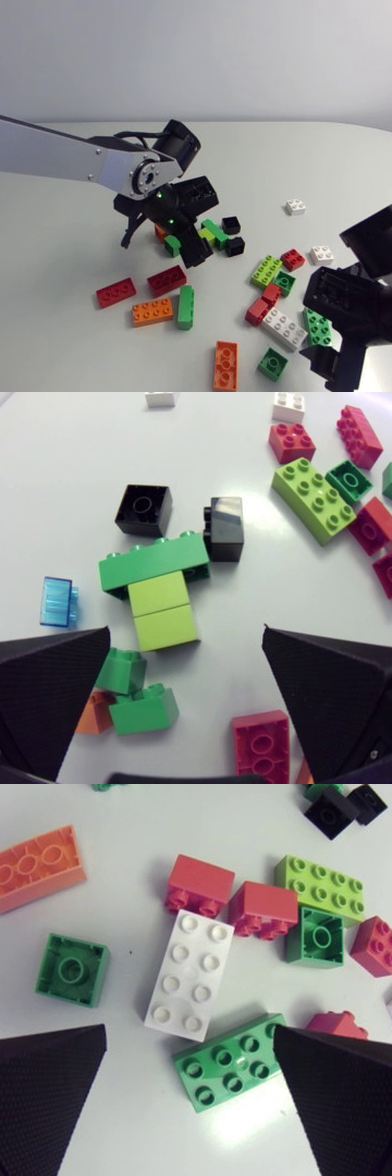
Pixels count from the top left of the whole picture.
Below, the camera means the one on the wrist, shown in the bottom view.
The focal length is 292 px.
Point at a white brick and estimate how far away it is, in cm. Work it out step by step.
Location: (190, 974)
Endpoints: (172, 1034), (209, 917)
Size in the image = sqrt((209 - 172)^2 + (1034 - 917)^2) = 123 px
Real size: about 6.3 cm
Distance from the camera = focal length * real size / size in the image = 292 * 6.3 / 123 = 15.0 cm
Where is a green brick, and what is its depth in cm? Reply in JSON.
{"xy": [230, 1060], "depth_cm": 13.9}
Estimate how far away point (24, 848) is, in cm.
14.2
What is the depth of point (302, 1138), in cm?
15.8
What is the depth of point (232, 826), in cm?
18.8
